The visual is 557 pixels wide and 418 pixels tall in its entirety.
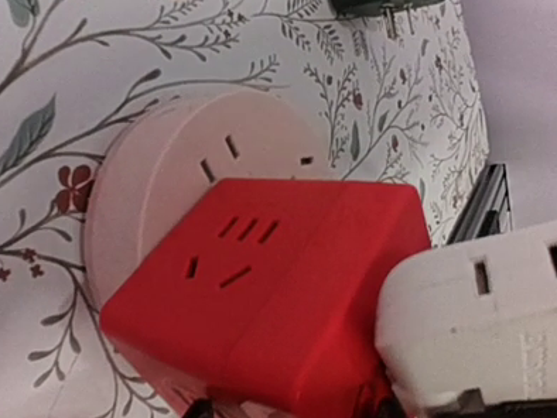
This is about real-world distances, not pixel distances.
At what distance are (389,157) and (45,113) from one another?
23.4cm

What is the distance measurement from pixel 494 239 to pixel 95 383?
124 mm

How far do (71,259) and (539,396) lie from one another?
12.7cm

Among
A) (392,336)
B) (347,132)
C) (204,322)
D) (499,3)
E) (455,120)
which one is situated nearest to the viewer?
(392,336)

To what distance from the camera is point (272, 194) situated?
125mm

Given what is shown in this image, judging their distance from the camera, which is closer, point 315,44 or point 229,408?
point 229,408

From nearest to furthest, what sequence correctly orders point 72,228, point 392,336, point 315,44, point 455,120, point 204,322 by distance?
point 392,336 < point 204,322 < point 72,228 < point 315,44 < point 455,120

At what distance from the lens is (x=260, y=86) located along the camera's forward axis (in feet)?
0.678

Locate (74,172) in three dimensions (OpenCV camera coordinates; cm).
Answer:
(-6.1, -1.0, 13.5)

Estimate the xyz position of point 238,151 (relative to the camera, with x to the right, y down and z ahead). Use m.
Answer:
(-0.013, -0.018, 0.149)

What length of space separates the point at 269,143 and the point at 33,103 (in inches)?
3.04

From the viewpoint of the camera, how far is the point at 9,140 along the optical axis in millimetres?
118

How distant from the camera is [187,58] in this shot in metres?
0.173

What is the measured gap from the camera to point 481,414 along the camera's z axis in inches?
3.40

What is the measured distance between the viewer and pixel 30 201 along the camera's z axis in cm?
12.4

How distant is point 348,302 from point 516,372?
1.34 inches

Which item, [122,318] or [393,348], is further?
[122,318]

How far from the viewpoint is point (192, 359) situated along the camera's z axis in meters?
0.092

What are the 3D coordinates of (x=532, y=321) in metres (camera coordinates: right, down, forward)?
(0.038, 0.018, 0.065)

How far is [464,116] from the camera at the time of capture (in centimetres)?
47.6

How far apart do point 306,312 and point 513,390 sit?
44 millimetres

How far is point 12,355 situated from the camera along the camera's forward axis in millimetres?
117
